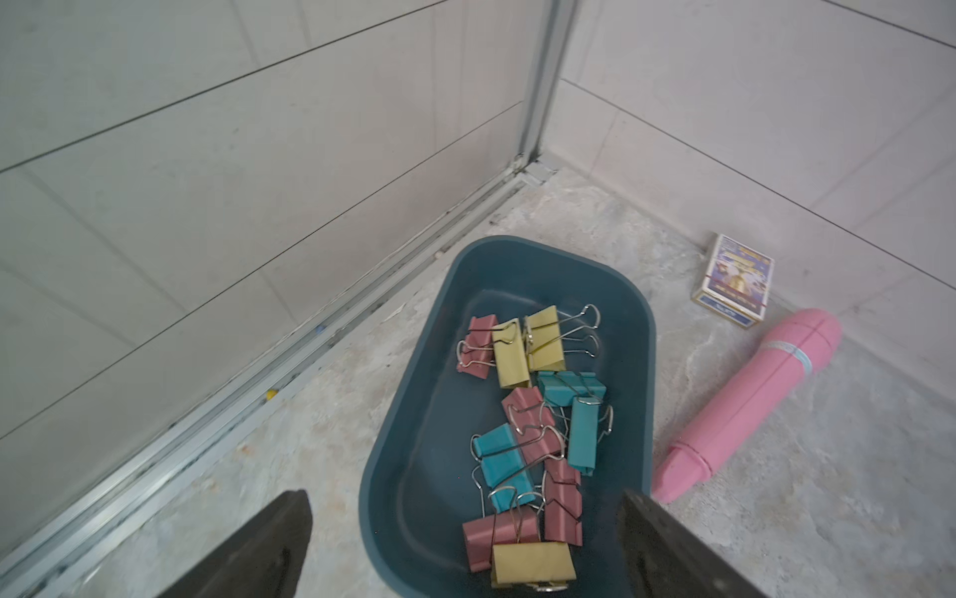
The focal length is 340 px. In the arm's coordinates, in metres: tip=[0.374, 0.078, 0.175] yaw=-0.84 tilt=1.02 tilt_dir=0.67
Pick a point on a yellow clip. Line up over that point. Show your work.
Yellow clip: at (536, 563)
Spot straight below the gripper: (451, 510)
Gap right in the image: about 0.051 m
Gap up in the image: about -0.027 m
Image right, in the arm's axes = (cos(yaw), sin(yaw)) = (cos(-0.84), sin(-0.84)) = (0.667, -0.745)
Image up, in the arm's axes = (-sin(yaw), cos(yaw)) = (0.745, 0.667)
Move = gap right * image right + gap up * image up = 0.051 * (0.667, -0.745) + (-0.027) * (0.745, 0.667) = (0.014, -0.056) m
Target = tip + move = (0.374, 0.078) + (0.014, -0.056) = (0.388, 0.022) m
Distance to move = sqrt(0.014^2 + (-0.056)^2) = 0.058 m
Lined up to begin with (within 0.02 m)? 0.058 >= 0.02, so no
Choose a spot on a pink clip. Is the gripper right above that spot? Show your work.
Pink clip: at (493, 530)
Spot straight below the gripper: (451, 510)
Gap right in the image: about 0.027 m
Gap up in the image: about -0.011 m
Image right, in the arm's axes = (cos(yaw), sin(yaw)) = (cos(-0.84), sin(-0.84)) = (0.667, -0.745)
Image up, in the arm's axes = (-sin(yaw), cos(yaw)) = (0.745, 0.667)
Move = gap right * image right + gap up * image up = 0.027 * (0.667, -0.745) + (-0.011) * (0.745, 0.667) = (0.010, -0.027) m
Target = tip + move = (0.374, 0.078) + (0.010, -0.027) = (0.384, 0.051) m
Distance to move = sqrt(0.010^2 + (-0.027)^2) = 0.029 m
Lined up (within 0.02 m)? 0.029 >= 0.02, so no
